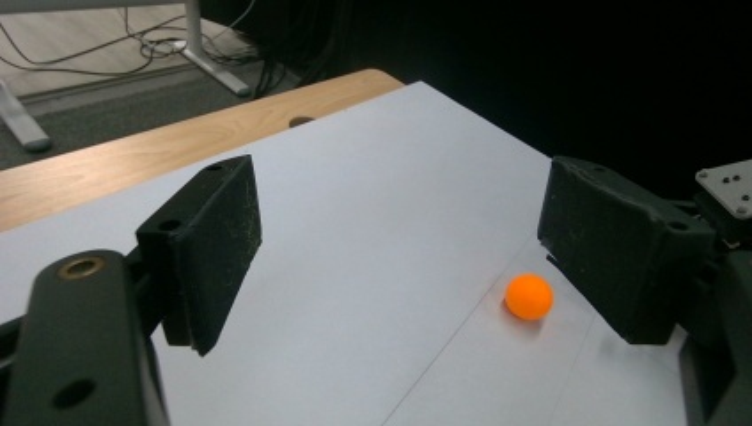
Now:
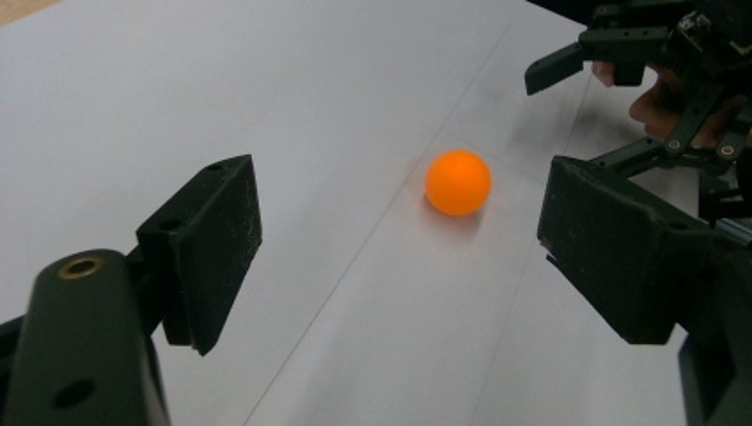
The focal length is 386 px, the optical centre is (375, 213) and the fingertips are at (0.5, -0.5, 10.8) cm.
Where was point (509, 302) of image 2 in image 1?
[561, 386]
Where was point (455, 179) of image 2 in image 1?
[527, 294]
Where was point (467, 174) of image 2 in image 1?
[536, 292]
